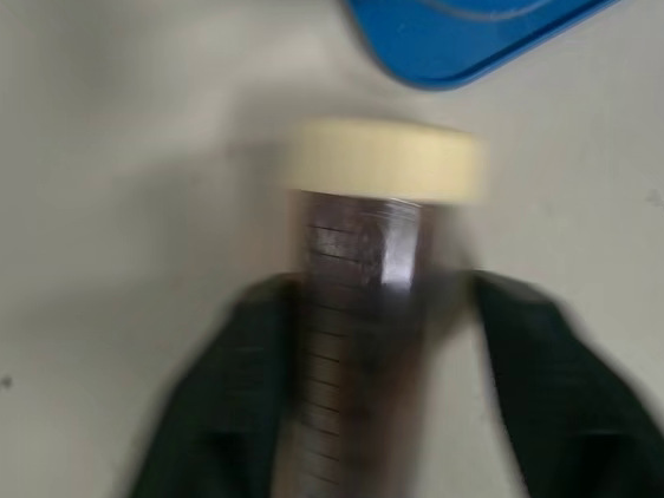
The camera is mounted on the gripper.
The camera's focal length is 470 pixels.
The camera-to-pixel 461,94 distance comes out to 0.098 metres.
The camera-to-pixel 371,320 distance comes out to 0.085 metres.
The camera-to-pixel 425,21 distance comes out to 0.093 metres.
